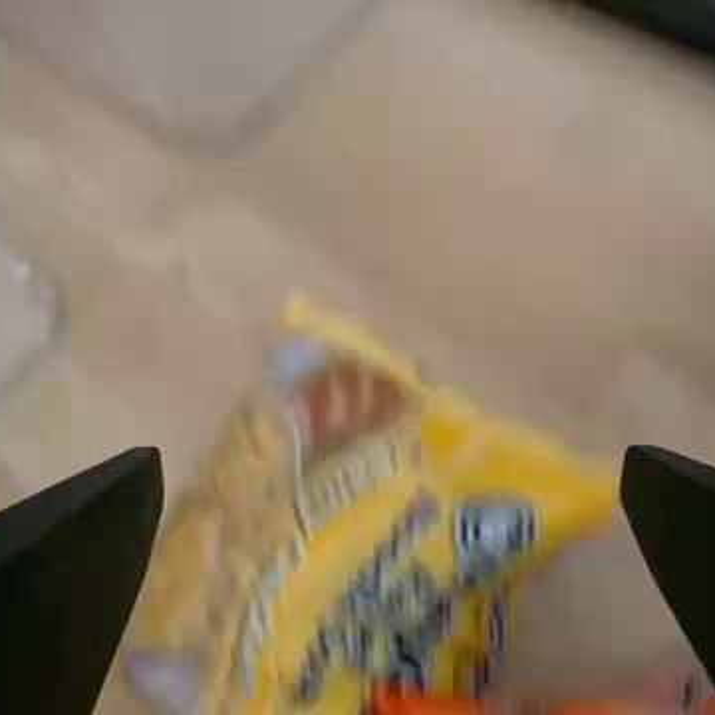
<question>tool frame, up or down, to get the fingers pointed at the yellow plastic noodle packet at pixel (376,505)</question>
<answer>down</answer>
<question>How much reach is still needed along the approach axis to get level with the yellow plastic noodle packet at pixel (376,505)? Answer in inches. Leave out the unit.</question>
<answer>2.2</answer>
